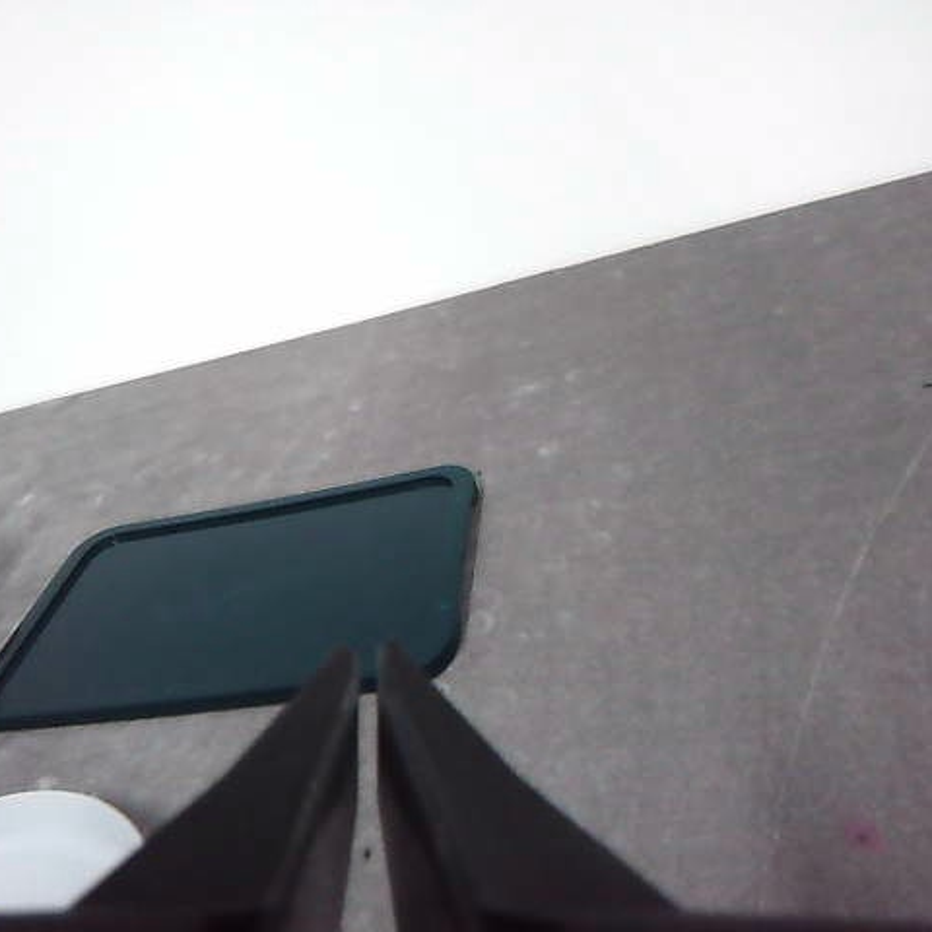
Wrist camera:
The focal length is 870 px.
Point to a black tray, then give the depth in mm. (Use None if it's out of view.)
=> (241,593), 467 mm
